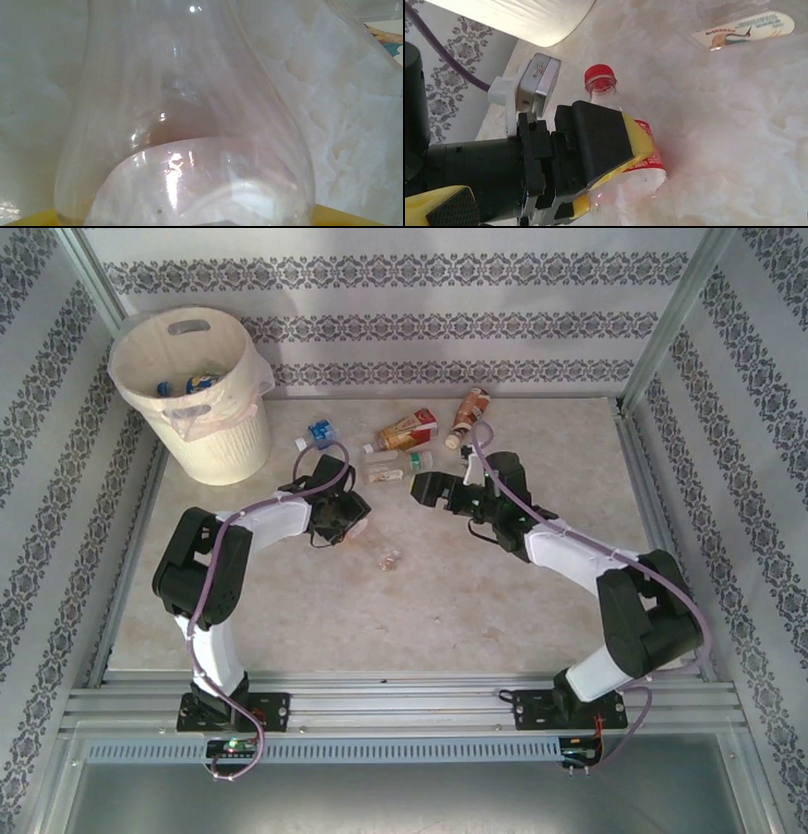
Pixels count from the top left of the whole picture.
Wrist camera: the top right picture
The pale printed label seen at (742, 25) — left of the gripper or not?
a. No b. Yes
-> a
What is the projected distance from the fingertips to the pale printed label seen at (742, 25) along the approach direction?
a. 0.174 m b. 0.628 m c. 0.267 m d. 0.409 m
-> a
